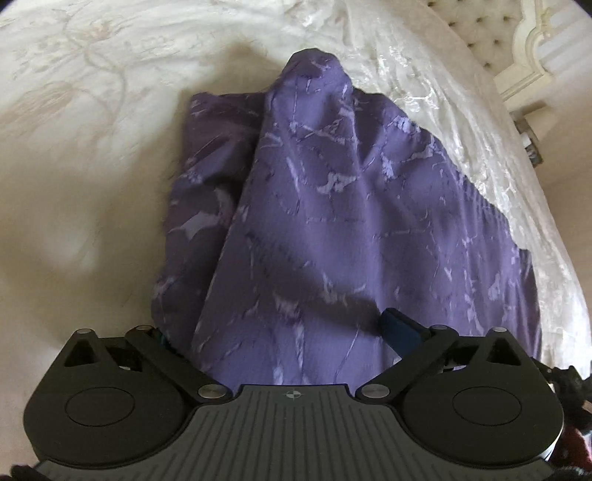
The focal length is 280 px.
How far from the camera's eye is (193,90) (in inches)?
5.83

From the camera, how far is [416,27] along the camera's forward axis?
0.602 meters

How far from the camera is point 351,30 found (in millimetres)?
313

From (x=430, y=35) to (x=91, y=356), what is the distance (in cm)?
109.9

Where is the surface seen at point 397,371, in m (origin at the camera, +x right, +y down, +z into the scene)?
(0.028, 0.033, 0.067)

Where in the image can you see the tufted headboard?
[477,26]

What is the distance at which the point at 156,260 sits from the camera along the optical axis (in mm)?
118

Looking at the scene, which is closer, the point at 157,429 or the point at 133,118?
the point at 157,429

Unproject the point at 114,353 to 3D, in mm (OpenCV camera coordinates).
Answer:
(-62, 35, 75)

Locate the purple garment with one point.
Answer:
(352, 207)

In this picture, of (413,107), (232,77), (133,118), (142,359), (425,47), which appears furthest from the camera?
(425,47)

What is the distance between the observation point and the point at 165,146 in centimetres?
13.1

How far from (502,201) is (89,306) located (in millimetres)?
594

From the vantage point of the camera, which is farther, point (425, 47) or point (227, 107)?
point (425, 47)

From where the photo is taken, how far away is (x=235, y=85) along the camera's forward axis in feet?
0.556

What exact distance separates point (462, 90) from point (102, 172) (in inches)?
32.60

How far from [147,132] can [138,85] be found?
0.039m

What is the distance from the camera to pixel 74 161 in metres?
0.099

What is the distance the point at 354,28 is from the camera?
323 millimetres
